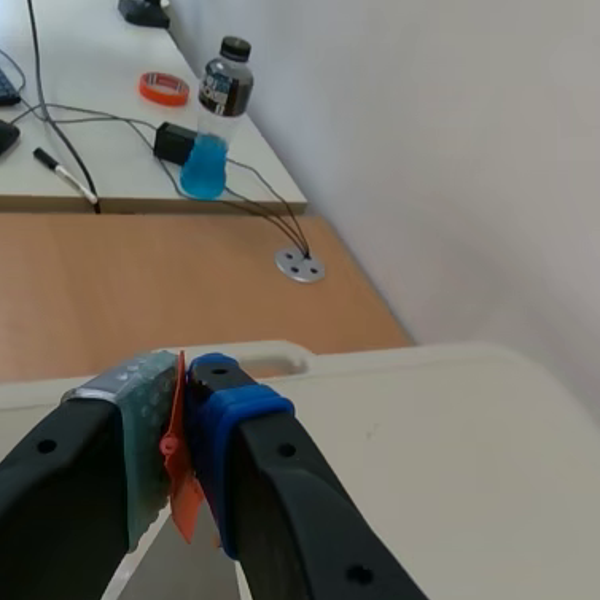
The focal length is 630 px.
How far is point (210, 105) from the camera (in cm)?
84.6
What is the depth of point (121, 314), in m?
0.738
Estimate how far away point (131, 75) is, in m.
1.152
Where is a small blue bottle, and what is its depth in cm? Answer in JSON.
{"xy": [226, 86], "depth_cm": 81.6}
